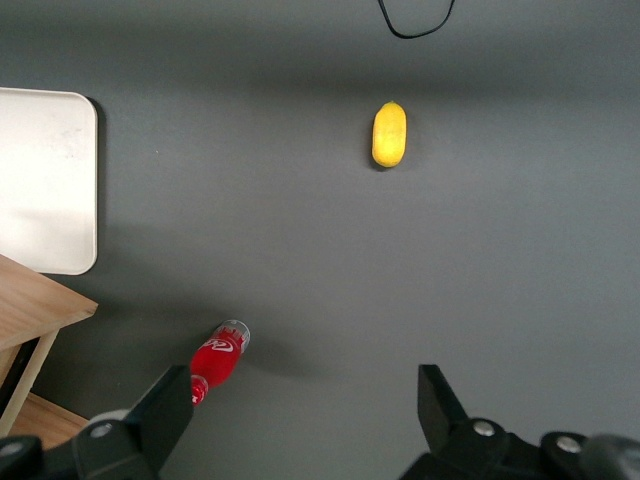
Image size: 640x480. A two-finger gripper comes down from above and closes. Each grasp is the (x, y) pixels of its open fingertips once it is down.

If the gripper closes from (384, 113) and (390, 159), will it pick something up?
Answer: No

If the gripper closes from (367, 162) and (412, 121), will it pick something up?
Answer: Yes

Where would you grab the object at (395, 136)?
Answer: [[364, 136], [409, 136]]

